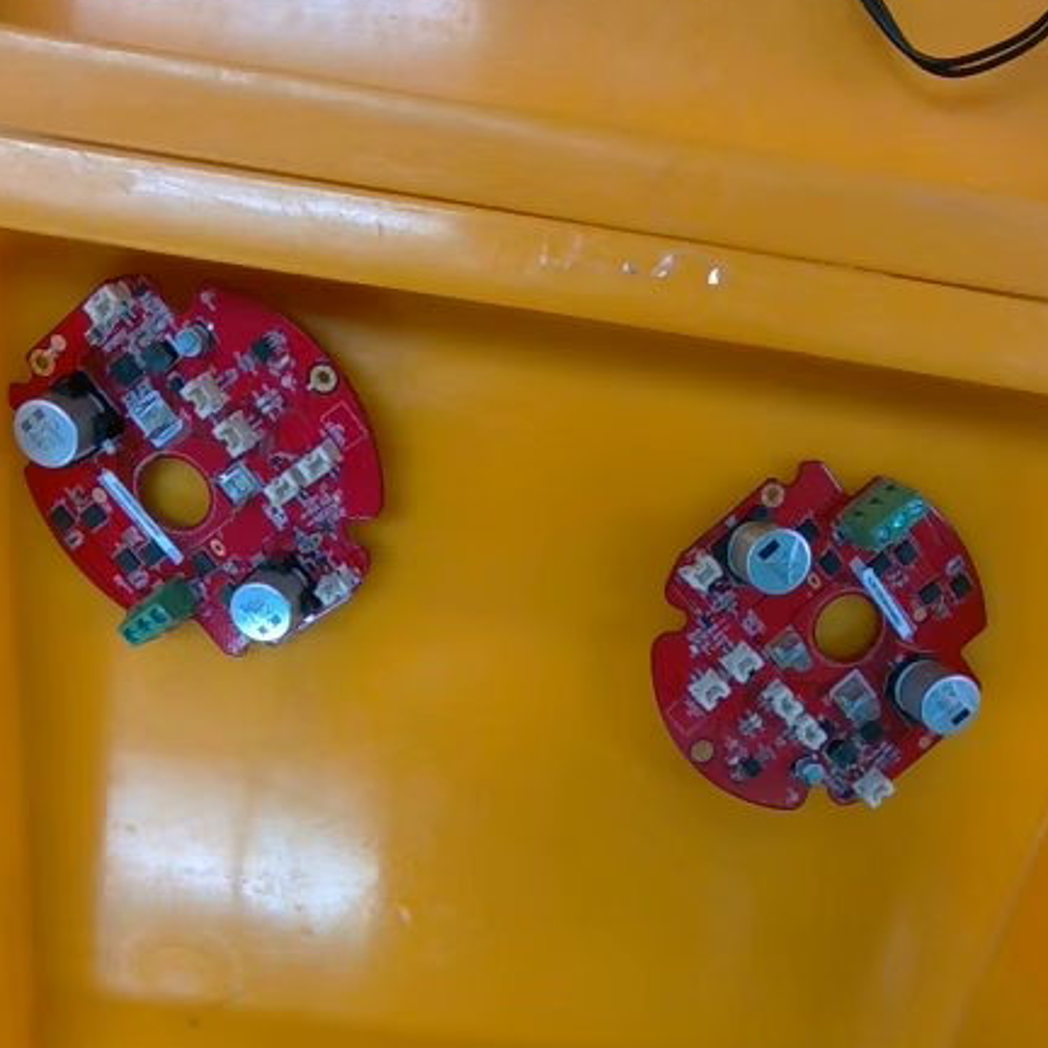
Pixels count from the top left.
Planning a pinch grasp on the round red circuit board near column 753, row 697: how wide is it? 9.0 cm
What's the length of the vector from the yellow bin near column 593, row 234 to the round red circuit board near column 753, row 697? 13.2 cm
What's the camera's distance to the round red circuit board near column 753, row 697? 25.0 cm
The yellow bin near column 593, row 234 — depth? 16.3 cm
